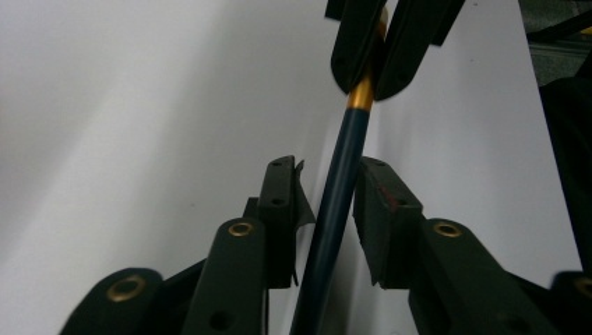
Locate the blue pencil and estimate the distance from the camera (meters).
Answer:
(335, 203), 0.081 meters

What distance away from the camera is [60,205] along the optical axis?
12.3cm

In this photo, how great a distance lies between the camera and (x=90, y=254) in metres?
0.11

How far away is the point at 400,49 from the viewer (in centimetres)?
8.5

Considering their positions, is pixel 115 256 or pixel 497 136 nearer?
pixel 115 256

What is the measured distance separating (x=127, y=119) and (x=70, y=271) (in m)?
0.07

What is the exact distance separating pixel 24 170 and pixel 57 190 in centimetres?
2.0

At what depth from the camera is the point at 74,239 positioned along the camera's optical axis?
117mm

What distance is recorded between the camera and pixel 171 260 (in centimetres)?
11.4

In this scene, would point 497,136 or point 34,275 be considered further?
point 497,136

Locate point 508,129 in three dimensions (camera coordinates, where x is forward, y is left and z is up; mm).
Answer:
(139, -98, 18)

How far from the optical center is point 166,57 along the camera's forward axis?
0.16 m

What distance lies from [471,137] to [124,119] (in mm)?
160

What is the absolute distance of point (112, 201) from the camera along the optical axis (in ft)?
0.41

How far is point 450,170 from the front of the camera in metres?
0.13

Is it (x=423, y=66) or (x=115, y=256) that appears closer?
(x=115, y=256)

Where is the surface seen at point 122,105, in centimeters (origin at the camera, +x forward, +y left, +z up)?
(14.5, 8.4, 3.0)

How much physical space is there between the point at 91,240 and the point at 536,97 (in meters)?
0.21
